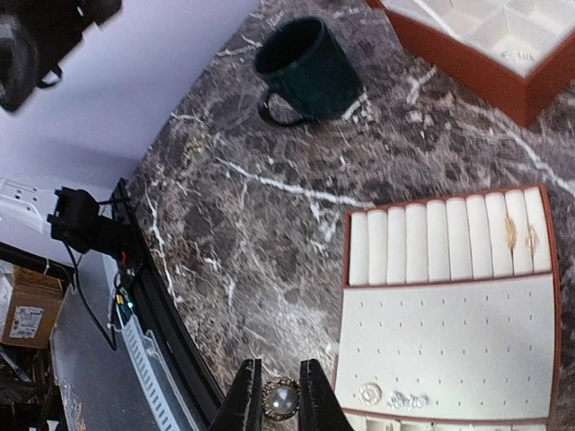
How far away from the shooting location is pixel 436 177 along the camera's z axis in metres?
0.227

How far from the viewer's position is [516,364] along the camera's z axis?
0.130 m

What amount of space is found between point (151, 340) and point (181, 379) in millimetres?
79

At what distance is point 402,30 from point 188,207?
0.353 meters

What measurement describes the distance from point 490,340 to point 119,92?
0.704 m

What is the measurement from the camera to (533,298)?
137 millimetres

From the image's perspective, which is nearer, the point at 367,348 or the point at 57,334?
the point at 367,348

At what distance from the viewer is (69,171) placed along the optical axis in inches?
22.34

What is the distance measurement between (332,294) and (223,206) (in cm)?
18.7

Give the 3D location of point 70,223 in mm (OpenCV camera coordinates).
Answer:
(-308, 10, 385)

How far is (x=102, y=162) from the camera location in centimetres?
60.9

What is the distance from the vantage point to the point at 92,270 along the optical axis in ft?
1.909

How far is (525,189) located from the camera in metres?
0.162

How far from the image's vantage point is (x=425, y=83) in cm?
26.2

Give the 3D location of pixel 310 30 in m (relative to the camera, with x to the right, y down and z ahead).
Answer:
(0.034, -0.198, 0.287)

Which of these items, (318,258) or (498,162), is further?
(318,258)

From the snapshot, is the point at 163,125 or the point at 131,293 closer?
the point at 131,293
